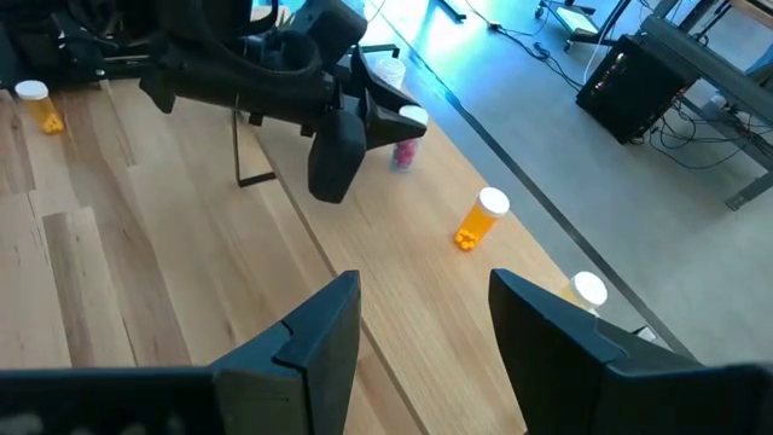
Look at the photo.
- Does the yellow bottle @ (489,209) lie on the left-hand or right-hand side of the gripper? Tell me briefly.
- Relative to the end effector, the yellow bottle @ (489,209) falls on the right.
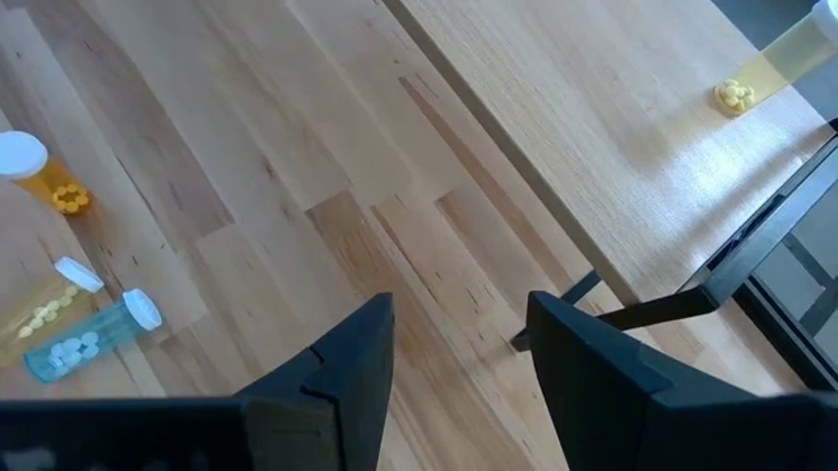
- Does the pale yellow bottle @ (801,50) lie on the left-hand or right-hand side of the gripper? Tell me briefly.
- Relative to the end effector, the pale yellow bottle @ (801,50) falls on the right.
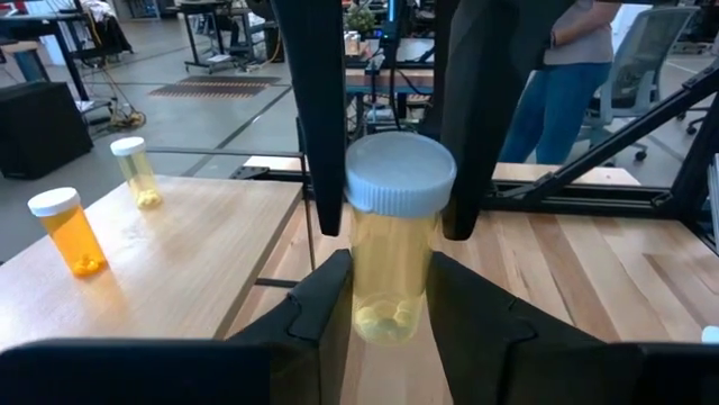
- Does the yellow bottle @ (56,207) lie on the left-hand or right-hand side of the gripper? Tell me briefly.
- Relative to the end effector, the yellow bottle @ (56,207) falls on the left.
